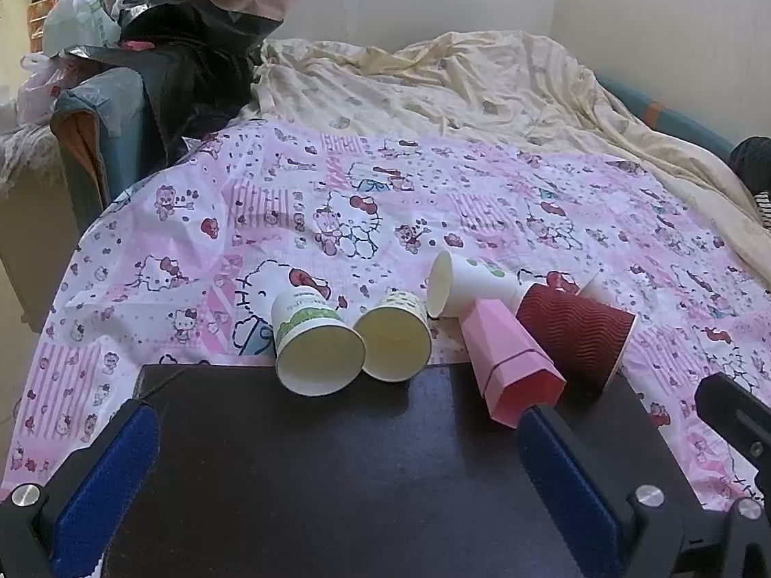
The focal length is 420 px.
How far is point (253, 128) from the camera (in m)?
0.69
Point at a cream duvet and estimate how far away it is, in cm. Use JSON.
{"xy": [470, 84], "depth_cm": 124.5}
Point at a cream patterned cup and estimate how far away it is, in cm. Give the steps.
Position in the image: (396, 335)
Edge pixels: (385, 296), (404, 381)
Apparent size = sqrt((404 - 385)^2 + (381 - 296)^2) = 87 px
True size: about 7.6 cm
Depth = focal length * true size / apparent size = 420 * 7.6 / 87 = 36.7 cm
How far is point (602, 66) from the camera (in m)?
1.22
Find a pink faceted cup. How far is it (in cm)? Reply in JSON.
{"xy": [508, 366], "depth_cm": 31.0}
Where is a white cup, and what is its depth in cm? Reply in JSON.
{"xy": [463, 283], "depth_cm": 39.3}
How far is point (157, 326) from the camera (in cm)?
36.9
